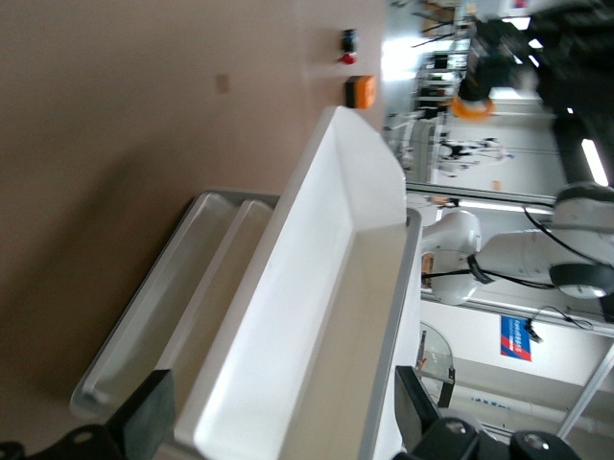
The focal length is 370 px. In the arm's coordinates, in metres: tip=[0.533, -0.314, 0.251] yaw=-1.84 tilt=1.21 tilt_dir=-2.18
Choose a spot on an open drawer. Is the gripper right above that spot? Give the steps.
Open drawer: at (326, 287)
Where the gripper would land: left of the image
Error right in the image ~ 0.183 m
Error up in the image ~ -0.068 m
Image right, in the arm's axes = (cos(yaw), sin(yaw)) = (cos(-1.84), sin(-1.84)) = (-0.266, -0.964)
Image up, in the arm's axes = (-sin(yaw), cos(yaw)) = (0.964, -0.266)
Move = error right * image right + error up * image up = 0.183 * (-0.266, -0.964) + (-0.068) * (0.964, -0.266) = (-0.114, -0.158) m
New position = tip + move = (0.533, -0.314) + (-0.114, -0.158) = (0.419, -0.472) m
Distance to move = sqrt((-0.114)**2 + (-0.158)**2) = 0.195 m
Lined up (within 0.02 m)? 0.195 >= 0.02, so no
